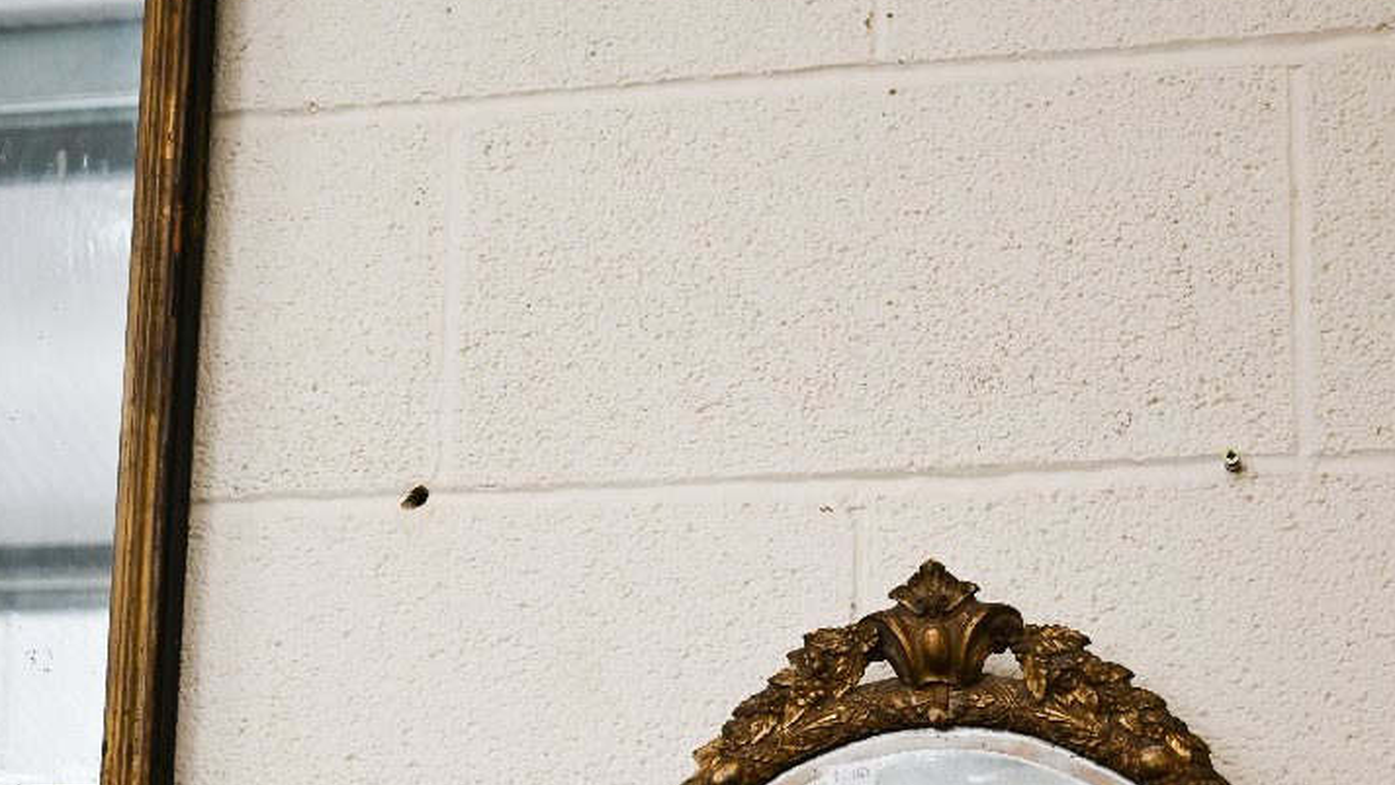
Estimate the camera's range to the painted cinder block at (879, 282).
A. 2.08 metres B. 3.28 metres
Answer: A
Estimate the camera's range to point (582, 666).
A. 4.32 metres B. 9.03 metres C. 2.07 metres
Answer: C
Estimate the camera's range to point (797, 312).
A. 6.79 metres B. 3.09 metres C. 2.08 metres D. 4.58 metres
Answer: C
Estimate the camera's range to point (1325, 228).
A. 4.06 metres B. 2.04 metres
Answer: B
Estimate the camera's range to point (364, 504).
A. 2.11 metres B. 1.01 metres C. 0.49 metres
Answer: A
